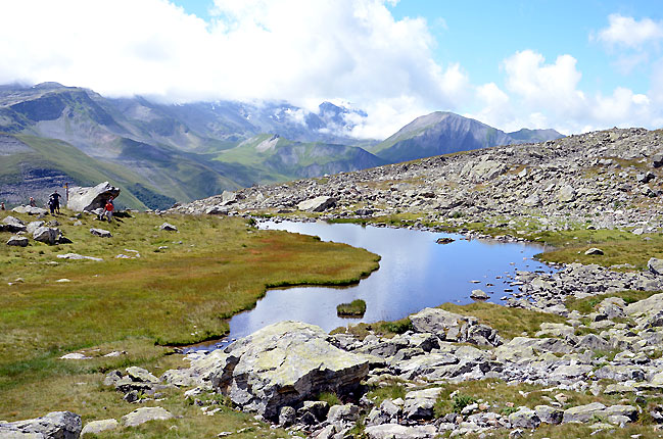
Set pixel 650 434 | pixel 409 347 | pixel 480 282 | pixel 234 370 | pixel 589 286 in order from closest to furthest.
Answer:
pixel 650 434 < pixel 234 370 < pixel 409 347 < pixel 589 286 < pixel 480 282

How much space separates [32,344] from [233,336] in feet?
53.8

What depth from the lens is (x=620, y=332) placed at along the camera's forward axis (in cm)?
2853

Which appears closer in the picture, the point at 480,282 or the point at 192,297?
the point at 192,297

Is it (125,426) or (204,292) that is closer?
(125,426)

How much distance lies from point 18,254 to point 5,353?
36.9 m

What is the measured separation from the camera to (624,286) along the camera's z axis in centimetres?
4591

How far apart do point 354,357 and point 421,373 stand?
486cm

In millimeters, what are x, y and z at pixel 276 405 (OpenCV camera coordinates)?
(-2816, 9517, 19656)

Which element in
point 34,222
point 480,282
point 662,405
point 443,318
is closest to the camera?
point 662,405

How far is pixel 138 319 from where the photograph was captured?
1590 inches

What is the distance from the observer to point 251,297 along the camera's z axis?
5091 cm

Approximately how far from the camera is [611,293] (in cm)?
4169

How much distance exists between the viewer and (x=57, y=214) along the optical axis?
252ft

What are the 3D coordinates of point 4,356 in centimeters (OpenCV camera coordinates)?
(-2397, 1007, 2823)

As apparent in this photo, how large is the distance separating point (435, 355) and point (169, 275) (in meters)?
44.4

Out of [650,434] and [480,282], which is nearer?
[650,434]

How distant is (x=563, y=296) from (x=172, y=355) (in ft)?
144

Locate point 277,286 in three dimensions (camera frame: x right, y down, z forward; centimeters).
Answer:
(-810, 1001, 5762)

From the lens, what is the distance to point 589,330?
30688mm

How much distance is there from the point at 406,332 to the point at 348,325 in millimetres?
7131

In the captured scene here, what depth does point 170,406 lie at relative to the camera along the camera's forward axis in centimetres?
2059

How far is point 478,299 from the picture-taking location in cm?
5041
